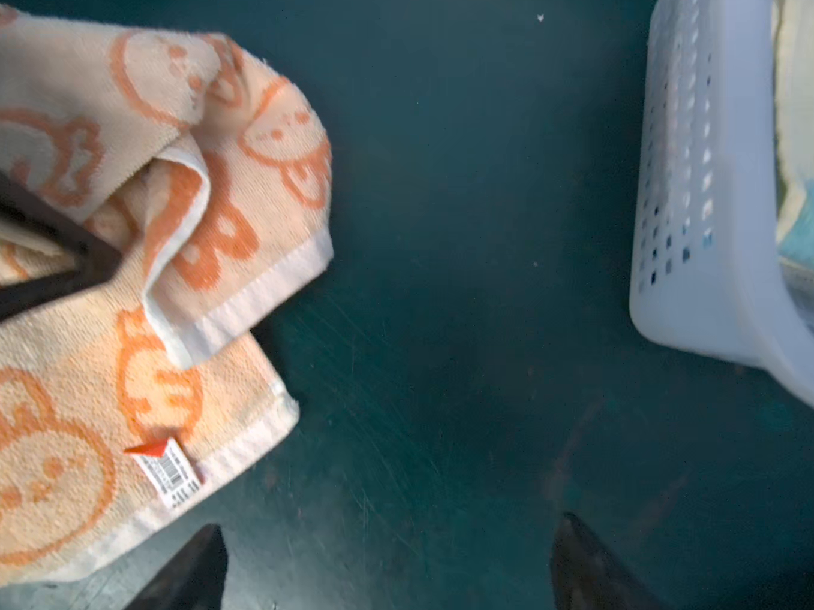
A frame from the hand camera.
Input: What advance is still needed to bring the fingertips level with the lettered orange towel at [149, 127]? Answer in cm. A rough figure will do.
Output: 11 cm
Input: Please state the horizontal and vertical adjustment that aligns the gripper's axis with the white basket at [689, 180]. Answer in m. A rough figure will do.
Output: Right 0.13 m, up 0.06 m
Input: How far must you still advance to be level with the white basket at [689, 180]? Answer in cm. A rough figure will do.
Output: 10 cm
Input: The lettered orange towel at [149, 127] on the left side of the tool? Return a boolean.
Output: True
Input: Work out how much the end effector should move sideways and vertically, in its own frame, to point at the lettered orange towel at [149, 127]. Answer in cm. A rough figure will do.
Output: Left 8 cm, up 8 cm
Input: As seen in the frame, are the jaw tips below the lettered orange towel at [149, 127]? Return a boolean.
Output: True
